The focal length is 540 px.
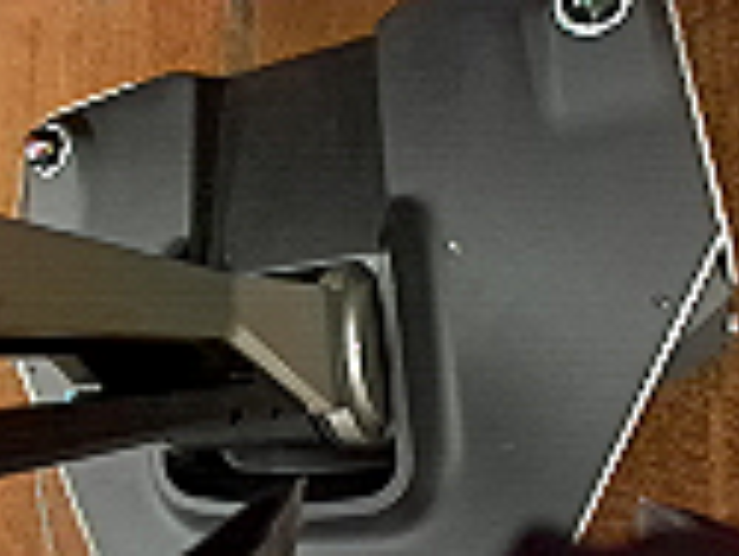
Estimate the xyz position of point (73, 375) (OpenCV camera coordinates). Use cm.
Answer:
(-14.1, 4.7, 26.1)

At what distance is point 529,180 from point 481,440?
0.19 m

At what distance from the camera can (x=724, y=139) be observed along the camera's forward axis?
1.923 ft

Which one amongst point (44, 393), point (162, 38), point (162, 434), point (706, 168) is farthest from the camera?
point (162, 38)

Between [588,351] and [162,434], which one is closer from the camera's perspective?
[162,434]

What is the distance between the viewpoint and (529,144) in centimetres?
39.2

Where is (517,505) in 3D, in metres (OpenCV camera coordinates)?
(0.096, 0.147, 0.341)

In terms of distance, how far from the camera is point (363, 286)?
35.0 centimetres

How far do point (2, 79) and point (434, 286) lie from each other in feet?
3.35

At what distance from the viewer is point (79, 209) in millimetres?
545

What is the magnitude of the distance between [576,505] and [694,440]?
33.9cm

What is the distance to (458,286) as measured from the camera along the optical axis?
1.266 feet

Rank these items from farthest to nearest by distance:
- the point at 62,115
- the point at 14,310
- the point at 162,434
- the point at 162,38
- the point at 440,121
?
the point at 162,38 > the point at 62,115 > the point at 440,121 > the point at 162,434 > the point at 14,310

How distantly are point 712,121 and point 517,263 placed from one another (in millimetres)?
391

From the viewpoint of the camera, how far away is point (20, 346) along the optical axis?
181 millimetres

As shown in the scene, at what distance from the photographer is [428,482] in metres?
0.36

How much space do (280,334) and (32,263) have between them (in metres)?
0.13

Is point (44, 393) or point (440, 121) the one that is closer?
point (440, 121)

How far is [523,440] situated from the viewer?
13.79 inches

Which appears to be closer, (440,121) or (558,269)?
(558,269)

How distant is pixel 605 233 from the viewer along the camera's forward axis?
0.36 m

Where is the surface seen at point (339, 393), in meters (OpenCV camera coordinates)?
(-0.018, 0.071, 0.331)

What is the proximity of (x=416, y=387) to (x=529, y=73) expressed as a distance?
25.0 cm
